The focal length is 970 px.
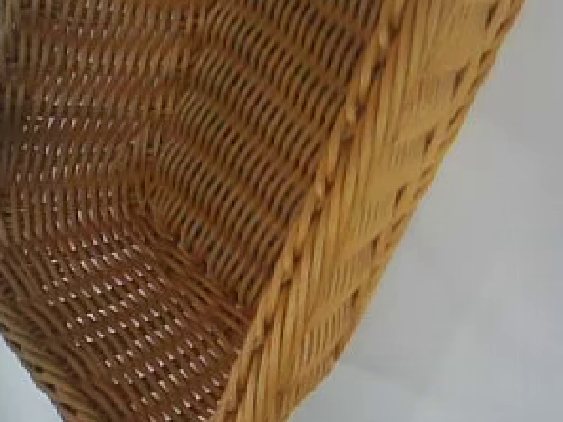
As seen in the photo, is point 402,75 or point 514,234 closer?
point 402,75

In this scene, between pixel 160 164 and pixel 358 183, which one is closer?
pixel 358 183

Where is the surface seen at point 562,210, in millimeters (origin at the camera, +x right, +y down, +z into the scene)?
(88, 0, 304)

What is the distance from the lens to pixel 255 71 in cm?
38.4

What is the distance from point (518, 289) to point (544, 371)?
1.08 inches

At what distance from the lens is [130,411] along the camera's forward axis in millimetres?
339

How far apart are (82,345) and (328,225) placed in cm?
16.2

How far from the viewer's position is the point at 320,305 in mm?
282

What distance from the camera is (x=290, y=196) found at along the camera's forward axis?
37.6cm

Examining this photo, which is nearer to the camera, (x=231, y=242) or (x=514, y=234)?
(x=514, y=234)

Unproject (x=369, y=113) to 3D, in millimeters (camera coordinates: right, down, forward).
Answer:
(21, -24, 234)

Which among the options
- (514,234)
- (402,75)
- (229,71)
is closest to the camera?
(402,75)

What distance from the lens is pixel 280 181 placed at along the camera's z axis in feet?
1.24

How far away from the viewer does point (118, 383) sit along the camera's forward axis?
0.35 m

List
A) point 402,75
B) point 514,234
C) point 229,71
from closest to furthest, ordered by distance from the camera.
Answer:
1. point 402,75
2. point 514,234
3. point 229,71

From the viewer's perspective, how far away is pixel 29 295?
0.40 meters

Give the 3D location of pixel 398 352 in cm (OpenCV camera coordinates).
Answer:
(4.2, 5.1, 35.1)

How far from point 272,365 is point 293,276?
31mm

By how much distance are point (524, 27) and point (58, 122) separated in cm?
19.7

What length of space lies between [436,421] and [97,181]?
0.588ft

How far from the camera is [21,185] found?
0.40 m

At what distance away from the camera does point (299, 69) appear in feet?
1.21

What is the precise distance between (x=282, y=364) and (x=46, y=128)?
18.0 centimetres
